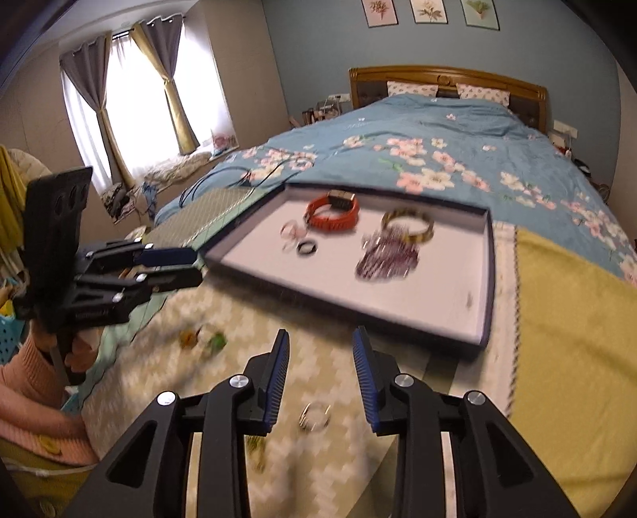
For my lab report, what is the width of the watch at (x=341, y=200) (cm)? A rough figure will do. 7 centimeters
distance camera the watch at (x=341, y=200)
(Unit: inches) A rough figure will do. 12 inches
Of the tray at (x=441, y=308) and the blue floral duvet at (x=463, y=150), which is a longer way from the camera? the blue floral duvet
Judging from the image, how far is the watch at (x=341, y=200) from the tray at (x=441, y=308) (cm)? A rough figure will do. 19 centimeters
